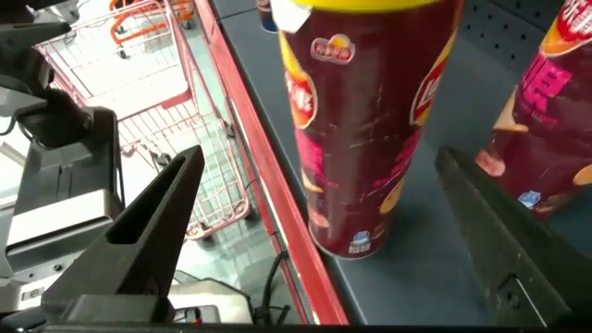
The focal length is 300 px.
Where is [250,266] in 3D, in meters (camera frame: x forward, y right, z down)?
(1.175, -0.166, 0.388)

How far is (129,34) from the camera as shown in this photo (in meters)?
2.074

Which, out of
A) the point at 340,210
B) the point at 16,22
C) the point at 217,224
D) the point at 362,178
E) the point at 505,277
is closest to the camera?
the point at 505,277

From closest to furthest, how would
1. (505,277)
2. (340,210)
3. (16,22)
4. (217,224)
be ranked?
(505,277) → (340,210) → (16,22) → (217,224)

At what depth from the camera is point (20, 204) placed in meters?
0.458

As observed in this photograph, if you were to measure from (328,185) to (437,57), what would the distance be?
80mm

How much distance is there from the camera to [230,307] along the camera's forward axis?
90.5 centimetres

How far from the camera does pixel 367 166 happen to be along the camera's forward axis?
0.138 m

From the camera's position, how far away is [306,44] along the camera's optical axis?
0.096 metres

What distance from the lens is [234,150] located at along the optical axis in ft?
4.794

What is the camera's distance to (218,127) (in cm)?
157.0

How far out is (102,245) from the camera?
0.249 feet

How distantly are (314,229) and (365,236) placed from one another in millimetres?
40

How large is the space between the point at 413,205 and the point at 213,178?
1224mm

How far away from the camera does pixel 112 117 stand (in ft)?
1.885

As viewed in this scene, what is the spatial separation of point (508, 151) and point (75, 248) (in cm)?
53.0

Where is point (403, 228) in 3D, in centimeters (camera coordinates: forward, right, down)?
(25.4, 9.3, 5.2)

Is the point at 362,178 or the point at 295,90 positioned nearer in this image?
the point at 295,90

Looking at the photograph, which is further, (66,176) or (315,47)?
(66,176)

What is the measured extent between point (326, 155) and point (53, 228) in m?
0.471

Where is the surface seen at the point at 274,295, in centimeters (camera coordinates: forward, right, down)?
(108.5, -6.7, 46.1)

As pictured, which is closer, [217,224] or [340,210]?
[340,210]

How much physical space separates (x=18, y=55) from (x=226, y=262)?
96.2 cm
